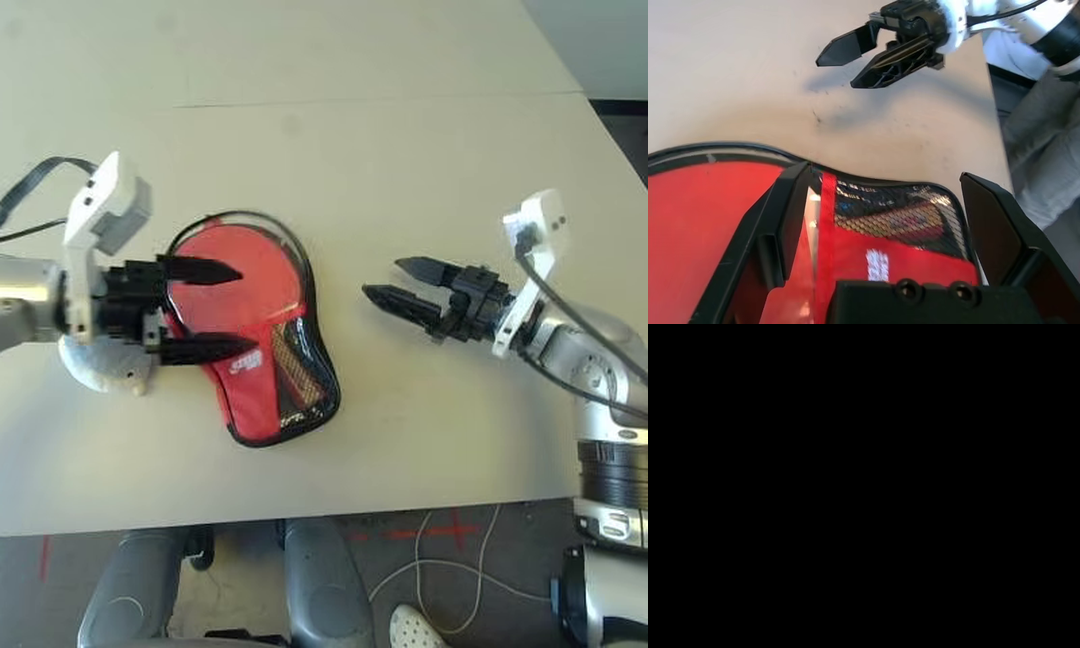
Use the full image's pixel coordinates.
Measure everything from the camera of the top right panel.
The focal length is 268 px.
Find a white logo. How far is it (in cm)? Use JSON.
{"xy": [875, 260], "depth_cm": 19.0}
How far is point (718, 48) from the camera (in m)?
0.33
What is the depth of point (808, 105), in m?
0.31
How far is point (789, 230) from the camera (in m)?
0.09
